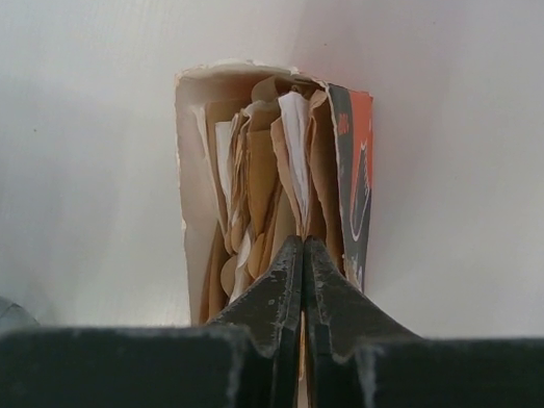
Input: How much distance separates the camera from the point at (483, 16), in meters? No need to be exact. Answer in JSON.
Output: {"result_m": 0.24}
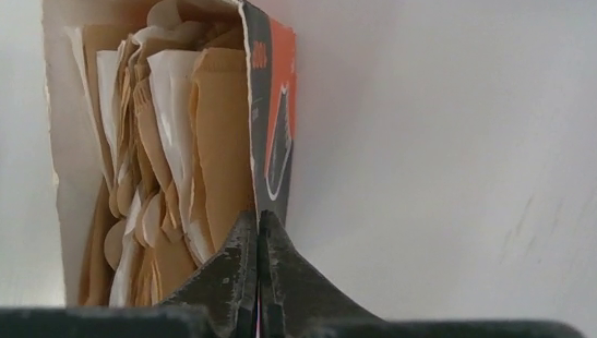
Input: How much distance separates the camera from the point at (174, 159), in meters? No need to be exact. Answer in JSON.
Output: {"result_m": 0.14}
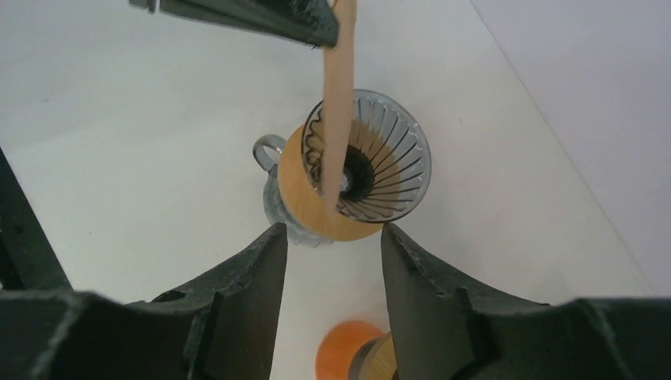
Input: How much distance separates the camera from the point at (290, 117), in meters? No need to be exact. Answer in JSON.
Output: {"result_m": 0.43}
